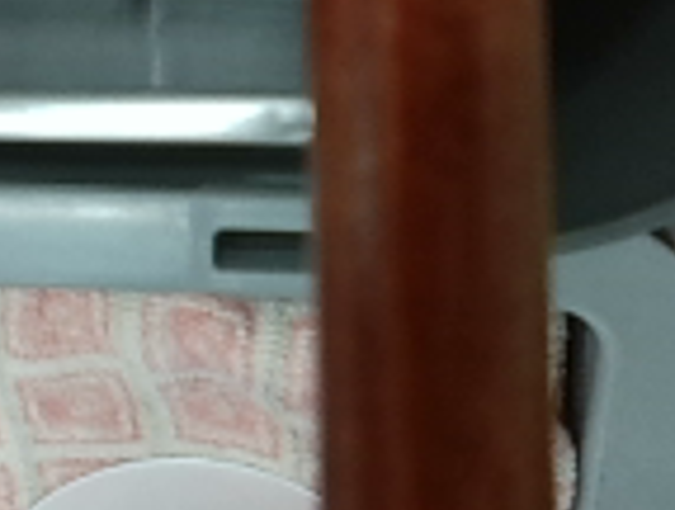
the surface at x=167, y=266 depth (from camera) = 19 cm.
distance camera to the surface at x=295, y=351 = 21 cm.
the surface at x=634, y=16/the surface at x=299, y=399 farther from lens = The surface at x=299, y=399.
the surface at x=115, y=110–the surface at x=299, y=399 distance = 6 cm.
the surface at x=153, y=479 depth value = 23 cm.
